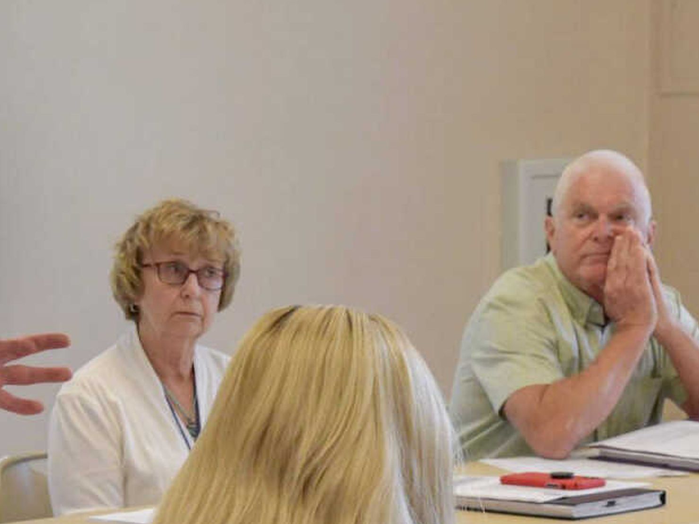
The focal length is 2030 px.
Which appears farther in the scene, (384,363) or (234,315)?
(234,315)

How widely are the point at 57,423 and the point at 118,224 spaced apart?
5.44 ft

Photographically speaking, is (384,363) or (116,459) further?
(116,459)

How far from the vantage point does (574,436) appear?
3916 mm

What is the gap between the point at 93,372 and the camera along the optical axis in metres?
3.71

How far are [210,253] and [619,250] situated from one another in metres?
0.86

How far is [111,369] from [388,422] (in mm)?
1968

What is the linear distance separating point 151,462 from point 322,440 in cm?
193

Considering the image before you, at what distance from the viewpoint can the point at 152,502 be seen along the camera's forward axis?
366 centimetres

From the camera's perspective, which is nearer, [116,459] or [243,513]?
[243,513]

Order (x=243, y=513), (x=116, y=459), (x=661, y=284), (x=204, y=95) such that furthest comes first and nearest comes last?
(x=204, y=95), (x=661, y=284), (x=116, y=459), (x=243, y=513)

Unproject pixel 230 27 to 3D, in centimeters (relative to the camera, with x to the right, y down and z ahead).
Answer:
(-32, -63, 548)

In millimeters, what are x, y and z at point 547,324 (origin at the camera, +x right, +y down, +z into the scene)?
(394, 125, 4098)

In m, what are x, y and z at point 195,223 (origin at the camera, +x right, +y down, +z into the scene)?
(-0.28, -0.07, 3.76)

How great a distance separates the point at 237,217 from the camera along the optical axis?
5.53m

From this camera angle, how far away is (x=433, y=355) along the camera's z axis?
6.03m

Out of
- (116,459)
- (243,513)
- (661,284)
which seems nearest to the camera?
(243,513)

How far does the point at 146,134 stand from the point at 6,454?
0.97 m

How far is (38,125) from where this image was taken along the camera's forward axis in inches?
201

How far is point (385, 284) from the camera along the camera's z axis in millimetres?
5875

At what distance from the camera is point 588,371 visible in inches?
157

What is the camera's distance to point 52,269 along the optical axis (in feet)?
16.9

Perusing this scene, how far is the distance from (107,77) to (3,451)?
1.00 metres
